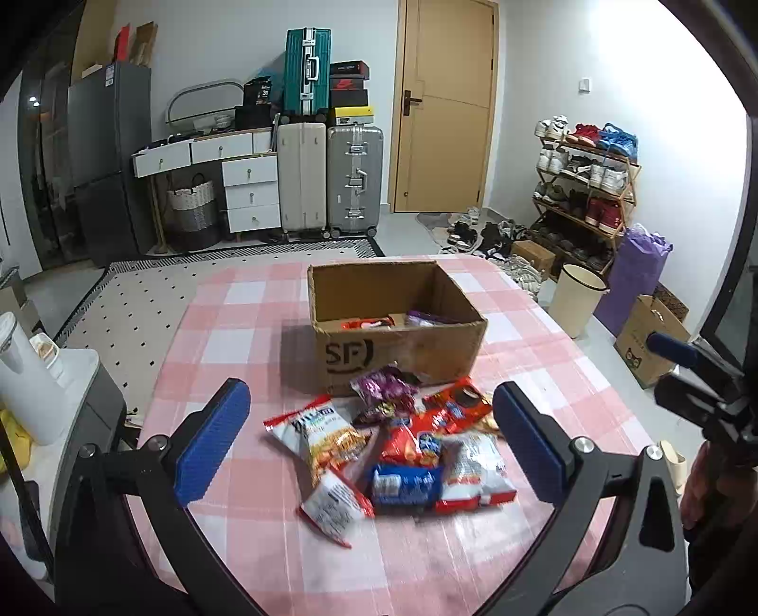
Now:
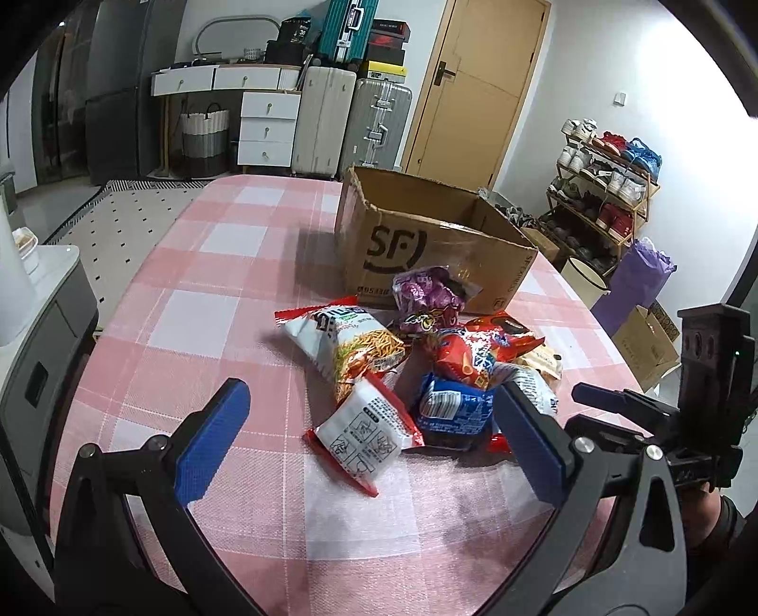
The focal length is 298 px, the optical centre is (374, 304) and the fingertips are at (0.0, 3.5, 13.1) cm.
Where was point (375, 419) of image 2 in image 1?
[336, 500]
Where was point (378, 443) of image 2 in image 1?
[340, 515]
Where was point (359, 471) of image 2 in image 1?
[332, 533]
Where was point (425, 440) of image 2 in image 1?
[376, 512]
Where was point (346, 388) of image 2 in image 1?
[317, 478]
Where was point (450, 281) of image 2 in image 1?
[402, 373]
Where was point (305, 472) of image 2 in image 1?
[298, 534]
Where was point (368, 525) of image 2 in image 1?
[346, 568]
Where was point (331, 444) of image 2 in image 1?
[313, 515]
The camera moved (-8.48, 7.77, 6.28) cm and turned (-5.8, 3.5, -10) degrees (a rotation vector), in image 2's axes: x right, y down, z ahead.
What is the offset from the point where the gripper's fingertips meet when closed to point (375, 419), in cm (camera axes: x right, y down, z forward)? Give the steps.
Same point in image 1: (336, 500)
Lens distortion: too large to triangulate
Estimated depth ≈ 20.0 cm
Right of the camera ≈ 0.0 cm
Down from the camera ≈ 8.1 cm
From the fingertips = (right, down, depth) - fingertips = (0.0, 8.1, 20.0) - (0.0, 3.5, 13.1) = (0.0, 4.6, 6.9) cm
Between the fingers? no
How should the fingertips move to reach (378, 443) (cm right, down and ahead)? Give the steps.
Same point in image 1: (340, 515)
Lens distortion: too large to triangulate
Estimated depth ≈ 19.3 cm
Right of the camera ≈ 0.3 cm
Down from the camera ≈ 9.8 cm
From the fingertips = (right, down, depth) - fingertips = (0.3, 9.8, 19.3) - (0.0, 3.5, 13.1) = (0.3, 6.3, 6.2) cm
Between the fingers? no
